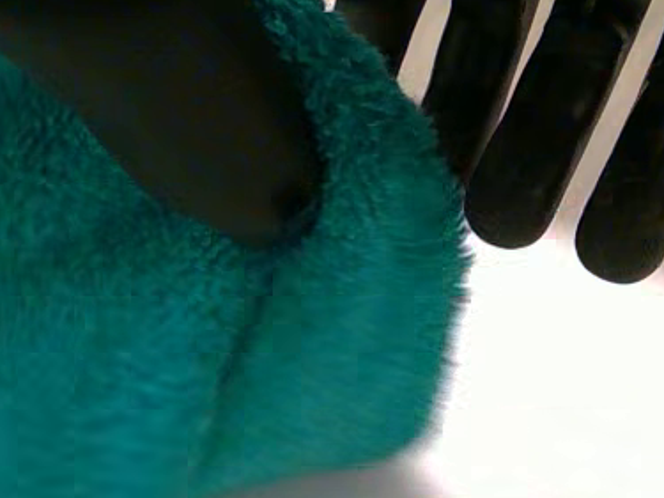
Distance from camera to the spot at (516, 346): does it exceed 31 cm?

Yes.

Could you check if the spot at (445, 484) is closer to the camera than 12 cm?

No.

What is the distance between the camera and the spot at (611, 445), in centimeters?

Approximately 32.5 cm.

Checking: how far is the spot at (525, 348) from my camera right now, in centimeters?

Approximately 42.1 cm.

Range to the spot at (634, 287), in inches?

Approximately 21.5 in.

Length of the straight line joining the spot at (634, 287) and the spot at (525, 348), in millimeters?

Approximately 180 mm.

